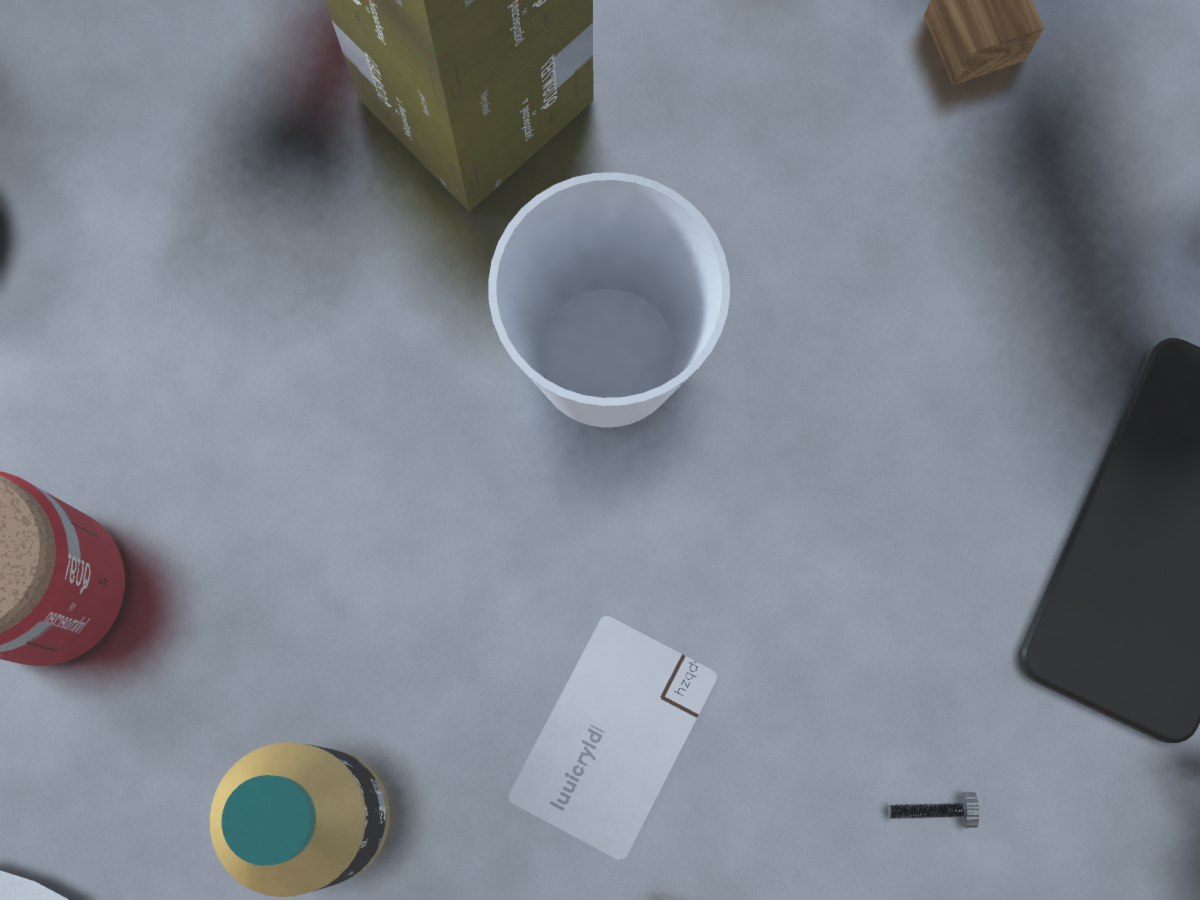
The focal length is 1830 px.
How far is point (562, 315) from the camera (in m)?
0.779
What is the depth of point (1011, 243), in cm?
79.0
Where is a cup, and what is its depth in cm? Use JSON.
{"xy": [609, 295], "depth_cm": 78.1}
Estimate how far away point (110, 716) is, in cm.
75.1
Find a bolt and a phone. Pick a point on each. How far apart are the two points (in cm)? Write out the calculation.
Bolt: at (941, 810), depth: about 73.5 cm
Phone: at (1134, 566), depth: about 75.5 cm
Gap in the image plane: about 12.8 cm
Depth gap = 75.5 - 73.5 = 2.0 cm
Straight-line distance = sqrt(gap in the image plane^2 + depth gap^2) = sqrt(12.8^2 + 2.0^2) = 13.0 cm
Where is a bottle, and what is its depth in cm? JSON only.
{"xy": [298, 818], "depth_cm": 61.6}
